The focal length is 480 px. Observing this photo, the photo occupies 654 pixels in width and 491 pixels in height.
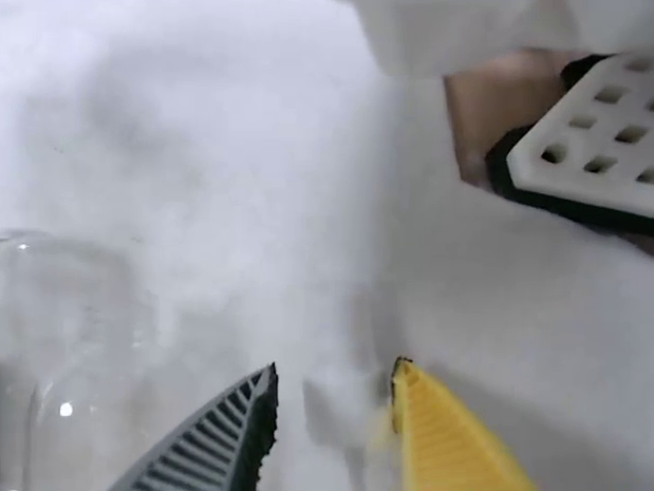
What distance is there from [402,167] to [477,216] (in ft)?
0.083

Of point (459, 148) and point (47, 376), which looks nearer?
point (459, 148)

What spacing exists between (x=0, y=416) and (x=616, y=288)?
0.201m

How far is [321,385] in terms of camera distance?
5.92 inches

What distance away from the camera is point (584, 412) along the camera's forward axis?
130 millimetres

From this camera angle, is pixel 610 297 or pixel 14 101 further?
pixel 14 101

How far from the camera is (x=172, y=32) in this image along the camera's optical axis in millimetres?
155

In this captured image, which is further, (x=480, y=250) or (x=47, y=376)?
(x=47, y=376)

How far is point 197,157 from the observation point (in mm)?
155

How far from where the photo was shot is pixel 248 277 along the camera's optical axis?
0.155 meters

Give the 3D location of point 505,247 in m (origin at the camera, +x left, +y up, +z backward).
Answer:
(-0.049, -0.001, -0.130)

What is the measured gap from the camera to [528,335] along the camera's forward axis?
132 mm

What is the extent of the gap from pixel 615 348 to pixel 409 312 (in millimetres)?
54

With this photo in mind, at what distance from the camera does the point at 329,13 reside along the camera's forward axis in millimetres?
141

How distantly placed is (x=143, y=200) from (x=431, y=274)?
9.9 centimetres

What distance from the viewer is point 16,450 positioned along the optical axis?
167 mm

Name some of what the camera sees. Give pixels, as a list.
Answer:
- clear bottle (67, 353)

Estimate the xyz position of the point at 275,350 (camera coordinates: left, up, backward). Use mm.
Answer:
(17, -34, -154)
